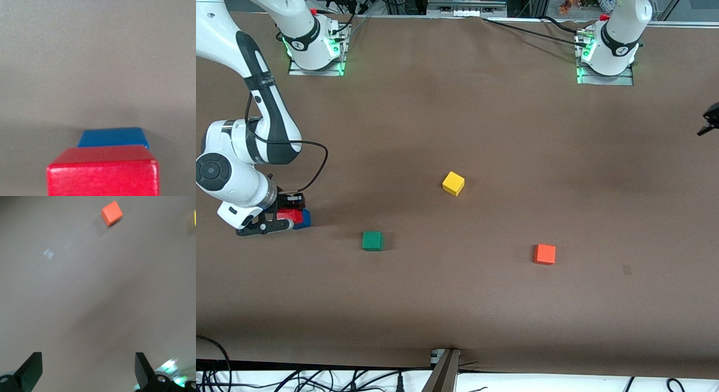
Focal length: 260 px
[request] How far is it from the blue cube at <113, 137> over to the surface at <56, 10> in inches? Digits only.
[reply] 4.2
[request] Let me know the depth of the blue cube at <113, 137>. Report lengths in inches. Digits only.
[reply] 7.6
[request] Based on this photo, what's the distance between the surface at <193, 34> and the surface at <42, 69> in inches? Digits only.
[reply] 4.9
